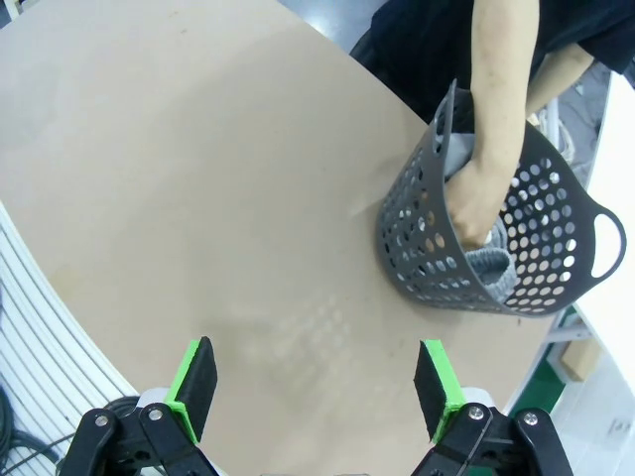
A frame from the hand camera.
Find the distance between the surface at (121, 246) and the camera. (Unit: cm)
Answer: 41.3 centimeters.
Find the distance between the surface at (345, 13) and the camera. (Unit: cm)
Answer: 177.8 centimeters.
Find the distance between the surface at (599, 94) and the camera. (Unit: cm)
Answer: 250.1 centimeters.
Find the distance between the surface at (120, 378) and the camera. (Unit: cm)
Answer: 37.6 centimeters.
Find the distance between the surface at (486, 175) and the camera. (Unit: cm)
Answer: 34.2 centimeters.
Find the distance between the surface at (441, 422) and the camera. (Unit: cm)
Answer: 9.5 centimeters.
